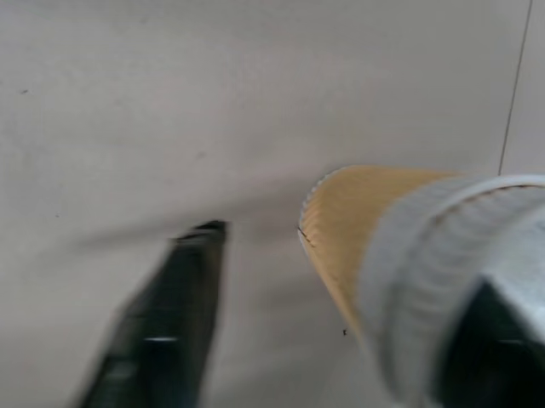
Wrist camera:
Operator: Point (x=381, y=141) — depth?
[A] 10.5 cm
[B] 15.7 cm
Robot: [B] 15.7 cm
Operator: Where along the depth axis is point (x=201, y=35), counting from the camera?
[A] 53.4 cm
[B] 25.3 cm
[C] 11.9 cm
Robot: [C] 11.9 cm
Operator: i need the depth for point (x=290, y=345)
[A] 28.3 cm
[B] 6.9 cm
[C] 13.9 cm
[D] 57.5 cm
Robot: [C] 13.9 cm
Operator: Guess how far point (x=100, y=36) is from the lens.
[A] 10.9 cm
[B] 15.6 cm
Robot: [A] 10.9 cm
